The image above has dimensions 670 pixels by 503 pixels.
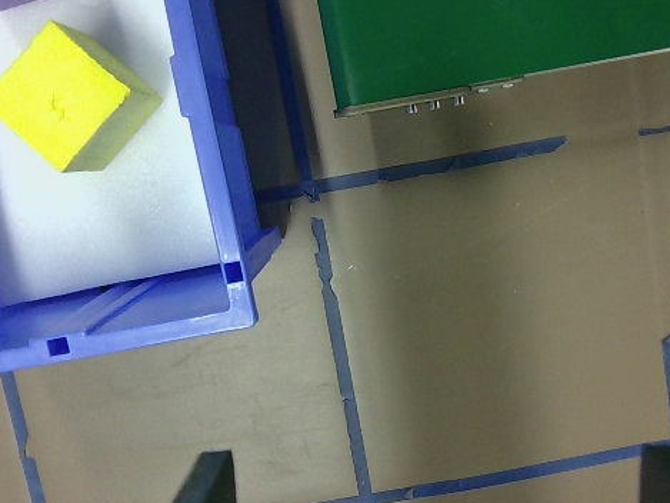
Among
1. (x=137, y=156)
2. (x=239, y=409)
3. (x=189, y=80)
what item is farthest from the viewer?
(x=239, y=409)

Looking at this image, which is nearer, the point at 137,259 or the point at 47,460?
the point at 137,259

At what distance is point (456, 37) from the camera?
37.8cm

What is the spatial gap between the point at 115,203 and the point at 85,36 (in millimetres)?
106

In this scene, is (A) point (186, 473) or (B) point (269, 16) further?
(A) point (186, 473)

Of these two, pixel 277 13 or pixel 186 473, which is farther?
pixel 186 473

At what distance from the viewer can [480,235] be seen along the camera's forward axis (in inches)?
18.38

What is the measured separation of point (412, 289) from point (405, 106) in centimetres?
14.2

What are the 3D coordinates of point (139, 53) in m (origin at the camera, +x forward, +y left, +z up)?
(0.431, 0.125, 0.127)

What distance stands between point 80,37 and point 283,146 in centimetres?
14.2

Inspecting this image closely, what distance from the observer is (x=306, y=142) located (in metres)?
0.46

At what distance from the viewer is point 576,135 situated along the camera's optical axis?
45.1 cm

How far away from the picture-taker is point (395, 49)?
0.38 m

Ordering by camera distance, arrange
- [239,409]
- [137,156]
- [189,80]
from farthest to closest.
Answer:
[239,409], [137,156], [189,80]

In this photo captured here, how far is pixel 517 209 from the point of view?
1.516 feet

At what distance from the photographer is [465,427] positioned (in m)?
0.49

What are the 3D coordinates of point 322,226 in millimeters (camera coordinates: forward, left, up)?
(472, 9, 18)

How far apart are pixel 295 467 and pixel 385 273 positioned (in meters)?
0.16

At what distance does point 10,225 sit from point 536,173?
14.04 inches

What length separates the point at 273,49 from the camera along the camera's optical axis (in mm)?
453

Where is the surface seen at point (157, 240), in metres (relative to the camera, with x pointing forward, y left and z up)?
(0.449, 0.117, 0.007)

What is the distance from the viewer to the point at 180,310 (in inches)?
14.44

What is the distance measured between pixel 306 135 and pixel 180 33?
5.99 inches
